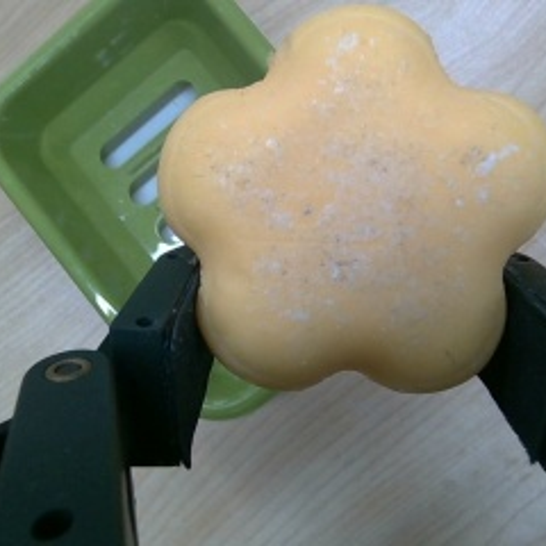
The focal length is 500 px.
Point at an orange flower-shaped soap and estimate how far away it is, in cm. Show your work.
Pixel: (356, 176)
Edges: (197, 103), (502, 329)
Size in the image = sqrt((502 - 197)^2 + (329 - 103)^2) = 380 px
Physical size: about 6.0 cm
Depth = focal length * physical size / size in the image = 500 * 6.0 / 380 = 7.9 cm
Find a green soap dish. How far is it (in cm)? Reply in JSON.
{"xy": [80, 112], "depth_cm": 17.1}
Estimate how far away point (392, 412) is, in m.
0.180
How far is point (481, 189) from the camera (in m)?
0.071
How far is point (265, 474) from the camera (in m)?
0.184
